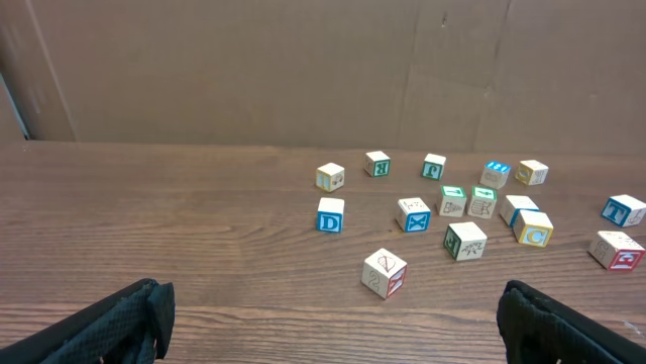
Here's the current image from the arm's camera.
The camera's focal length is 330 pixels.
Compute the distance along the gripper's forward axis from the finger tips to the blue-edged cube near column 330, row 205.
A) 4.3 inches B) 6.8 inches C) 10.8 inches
C)
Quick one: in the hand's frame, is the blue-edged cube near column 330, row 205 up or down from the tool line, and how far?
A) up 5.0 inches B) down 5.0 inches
B)
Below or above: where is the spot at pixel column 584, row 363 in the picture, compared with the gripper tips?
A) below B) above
A)
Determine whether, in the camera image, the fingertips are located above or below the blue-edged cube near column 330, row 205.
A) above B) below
B)
